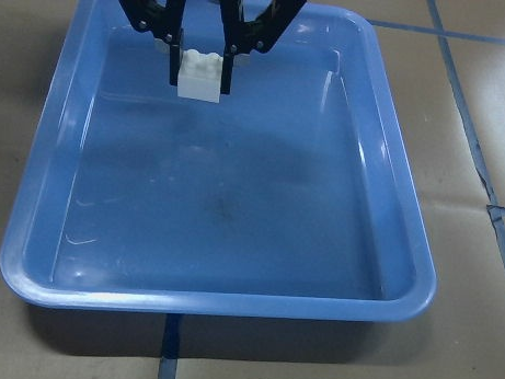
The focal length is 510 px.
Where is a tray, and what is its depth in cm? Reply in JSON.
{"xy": [264, 202], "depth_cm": 37.7}
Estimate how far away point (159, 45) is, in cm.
37.1
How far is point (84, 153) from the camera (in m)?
0.379
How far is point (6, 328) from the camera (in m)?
0.298
